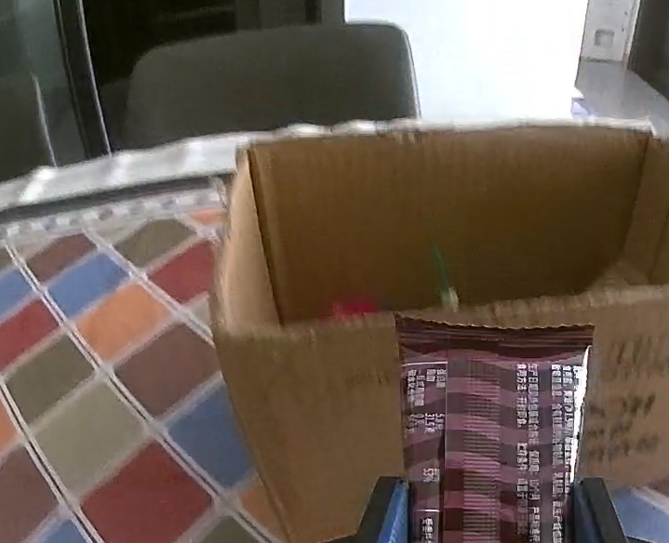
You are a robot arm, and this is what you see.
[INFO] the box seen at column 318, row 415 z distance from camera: 19.7 cm
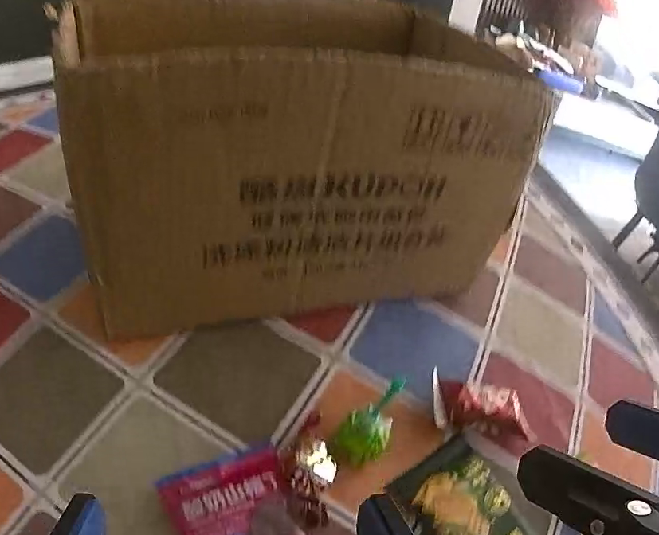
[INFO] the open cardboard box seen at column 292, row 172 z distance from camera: 20.0 cm
